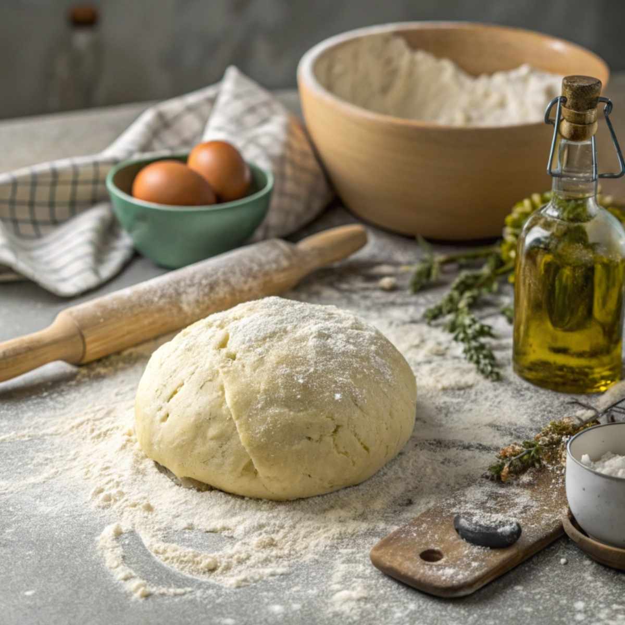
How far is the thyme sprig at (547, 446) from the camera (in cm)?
85.4
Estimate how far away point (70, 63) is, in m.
1.805
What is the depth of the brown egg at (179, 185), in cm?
104.4
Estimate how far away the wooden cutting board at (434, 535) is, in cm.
80.2
